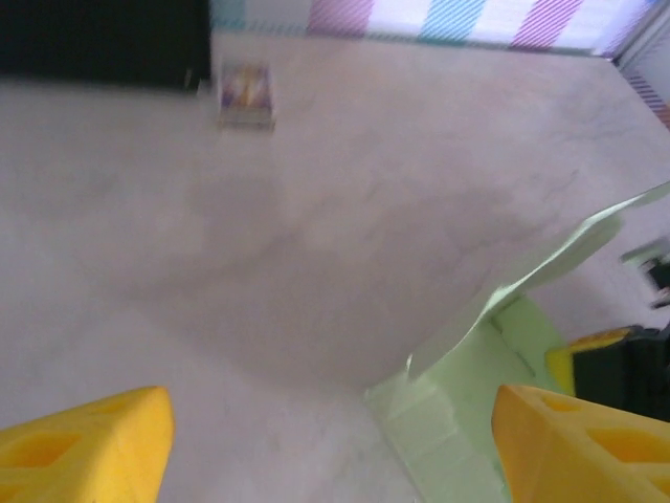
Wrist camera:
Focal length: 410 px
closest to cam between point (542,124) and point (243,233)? point (243,233)
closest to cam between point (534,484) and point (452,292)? point (534,484)
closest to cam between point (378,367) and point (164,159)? point (378,367)
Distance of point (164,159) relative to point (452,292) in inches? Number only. 11.9
